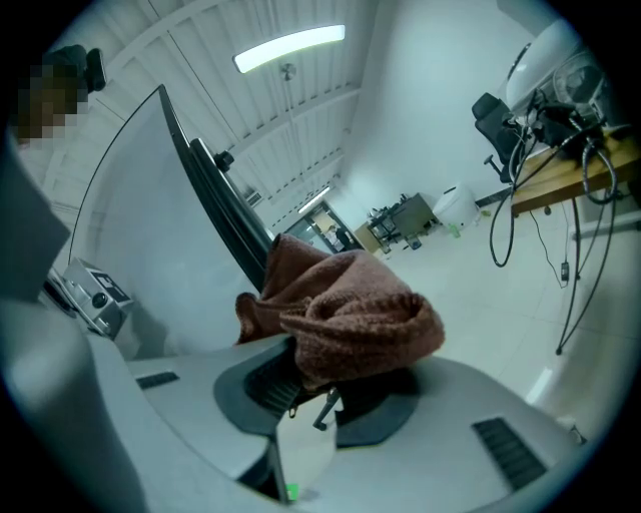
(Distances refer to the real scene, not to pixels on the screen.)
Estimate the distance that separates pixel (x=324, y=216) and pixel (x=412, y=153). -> 121.0 inches
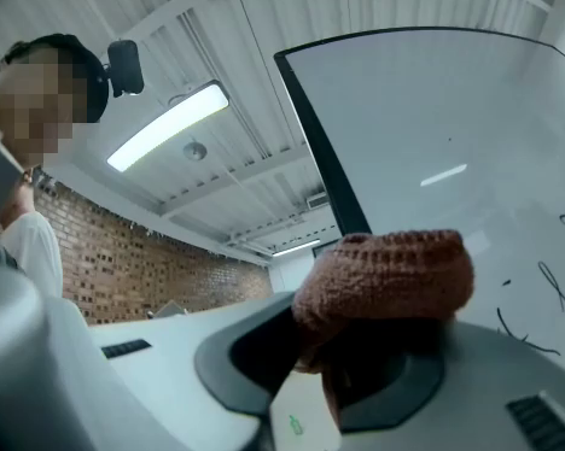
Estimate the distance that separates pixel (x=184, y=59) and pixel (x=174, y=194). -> 67.9 inches
